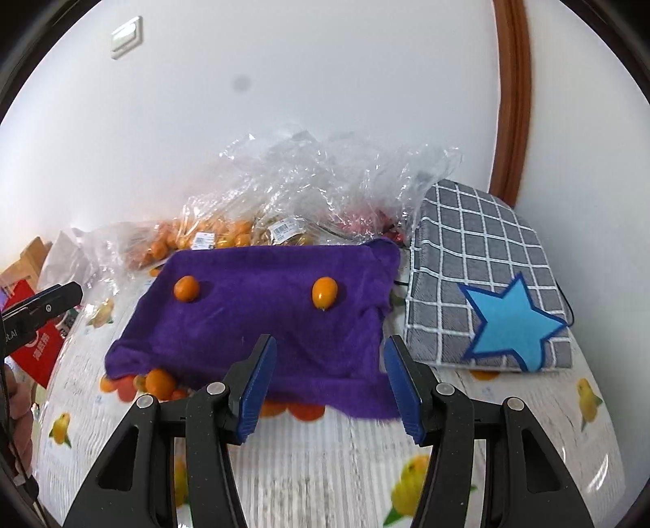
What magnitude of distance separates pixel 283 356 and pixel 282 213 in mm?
244

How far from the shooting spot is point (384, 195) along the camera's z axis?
0.34m

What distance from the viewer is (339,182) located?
0.39 meters

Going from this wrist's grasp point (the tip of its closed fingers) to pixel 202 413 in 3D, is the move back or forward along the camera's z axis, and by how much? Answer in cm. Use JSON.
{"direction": "back", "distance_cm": 6.9}

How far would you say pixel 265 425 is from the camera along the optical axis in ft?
0.69

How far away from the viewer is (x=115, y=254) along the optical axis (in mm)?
363

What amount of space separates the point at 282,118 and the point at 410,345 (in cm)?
43.4

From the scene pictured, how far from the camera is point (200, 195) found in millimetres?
429

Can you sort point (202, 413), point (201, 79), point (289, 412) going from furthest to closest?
1. point (201, 79)
2. point (289, 412)
3. point (202, 413)

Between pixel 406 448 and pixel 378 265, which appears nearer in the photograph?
pixel 406 448

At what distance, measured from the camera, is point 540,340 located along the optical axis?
0.22m

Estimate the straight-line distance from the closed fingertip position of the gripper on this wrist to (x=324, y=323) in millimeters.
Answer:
169

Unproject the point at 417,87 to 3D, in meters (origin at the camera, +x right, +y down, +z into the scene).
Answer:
(0.168, -0.365, 0.360)

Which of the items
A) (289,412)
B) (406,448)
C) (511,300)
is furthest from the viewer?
(511,300)

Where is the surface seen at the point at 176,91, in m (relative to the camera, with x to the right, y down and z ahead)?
(-0.303, -0.364, 0.319)

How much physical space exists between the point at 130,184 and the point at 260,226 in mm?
384

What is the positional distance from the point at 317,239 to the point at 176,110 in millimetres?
398

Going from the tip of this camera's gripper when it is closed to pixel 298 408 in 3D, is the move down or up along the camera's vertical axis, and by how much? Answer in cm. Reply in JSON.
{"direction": "down", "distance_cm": 9.6}

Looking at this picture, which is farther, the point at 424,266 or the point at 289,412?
the point at 424,266

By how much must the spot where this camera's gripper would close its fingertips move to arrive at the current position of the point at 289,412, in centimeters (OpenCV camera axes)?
(-4.1, 9.9, 9.2)

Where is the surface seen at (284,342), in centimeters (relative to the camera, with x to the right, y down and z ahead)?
(-5.2, 7.7, 27.9)

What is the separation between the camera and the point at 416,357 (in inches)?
9.31

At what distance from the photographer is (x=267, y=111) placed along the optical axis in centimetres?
38.3

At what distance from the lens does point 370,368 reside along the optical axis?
0.21 metres

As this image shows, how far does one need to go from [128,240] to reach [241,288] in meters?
0.28

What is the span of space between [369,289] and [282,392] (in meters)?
0.15

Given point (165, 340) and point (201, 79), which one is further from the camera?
point (201, 79)
